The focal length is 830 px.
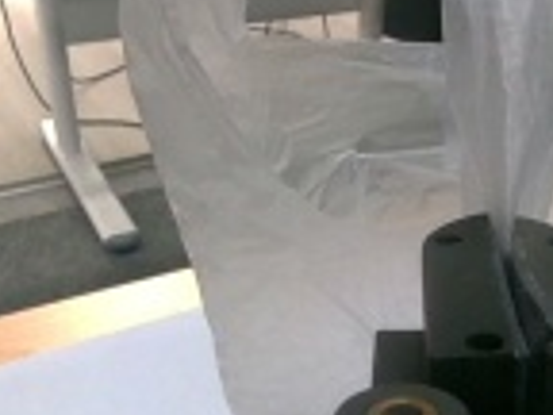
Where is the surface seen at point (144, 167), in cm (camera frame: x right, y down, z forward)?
(-27.9, -8.3, 194.1)

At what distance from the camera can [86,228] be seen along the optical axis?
5.665 feet

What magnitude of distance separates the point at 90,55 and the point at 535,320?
2.40m

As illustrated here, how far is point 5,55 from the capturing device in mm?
2377

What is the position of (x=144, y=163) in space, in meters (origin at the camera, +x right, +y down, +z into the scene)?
(-0.280, -0.092, 1.953)

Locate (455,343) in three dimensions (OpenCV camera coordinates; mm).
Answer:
(19, 14, 85)

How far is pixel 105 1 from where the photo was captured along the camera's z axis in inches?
71.84

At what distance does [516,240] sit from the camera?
0.365ft

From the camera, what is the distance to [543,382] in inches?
3.15

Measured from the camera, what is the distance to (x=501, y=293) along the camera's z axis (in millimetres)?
95

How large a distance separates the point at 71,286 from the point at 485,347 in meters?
1.54

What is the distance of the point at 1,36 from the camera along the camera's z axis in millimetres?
2479

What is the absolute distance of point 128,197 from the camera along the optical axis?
1822 millimetres

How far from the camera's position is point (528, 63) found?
0.12 metres
